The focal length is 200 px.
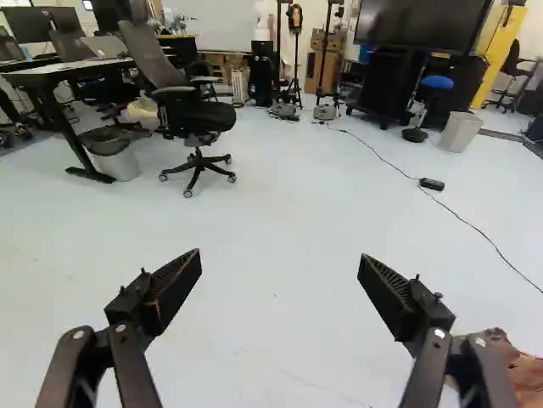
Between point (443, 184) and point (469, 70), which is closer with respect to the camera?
point (443, 184)

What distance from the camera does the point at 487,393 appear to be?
0.077 m

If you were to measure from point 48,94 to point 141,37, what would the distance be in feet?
2.246

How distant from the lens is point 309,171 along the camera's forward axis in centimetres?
207.2

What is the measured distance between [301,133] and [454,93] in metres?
2.246

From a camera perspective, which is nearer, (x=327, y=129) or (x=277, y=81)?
(x=327, y=129)

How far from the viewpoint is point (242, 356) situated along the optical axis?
0.855 metres

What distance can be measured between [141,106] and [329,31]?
158.07 inches

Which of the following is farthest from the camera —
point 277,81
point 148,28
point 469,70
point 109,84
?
point 277,81

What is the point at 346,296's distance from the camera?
3.498 feet

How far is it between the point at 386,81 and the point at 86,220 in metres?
3.810

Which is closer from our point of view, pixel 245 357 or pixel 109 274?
pixel 245 357

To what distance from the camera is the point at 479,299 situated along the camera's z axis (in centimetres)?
105.0

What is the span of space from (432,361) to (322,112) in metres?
3.672

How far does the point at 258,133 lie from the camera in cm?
284.3

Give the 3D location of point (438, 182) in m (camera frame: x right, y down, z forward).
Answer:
(1.466, -0.274, 1.845)

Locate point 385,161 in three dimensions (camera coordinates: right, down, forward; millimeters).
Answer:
(1205, -574, 2278)

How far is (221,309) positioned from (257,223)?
629mm

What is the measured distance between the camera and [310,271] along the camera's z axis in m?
1.180

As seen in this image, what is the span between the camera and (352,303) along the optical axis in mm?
1035

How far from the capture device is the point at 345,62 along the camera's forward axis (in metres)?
4.630

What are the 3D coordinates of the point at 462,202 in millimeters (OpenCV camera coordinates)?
(1579, -81, 1712)

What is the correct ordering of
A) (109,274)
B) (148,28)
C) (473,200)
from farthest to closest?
(473,200)
(148,28)
(109,274)
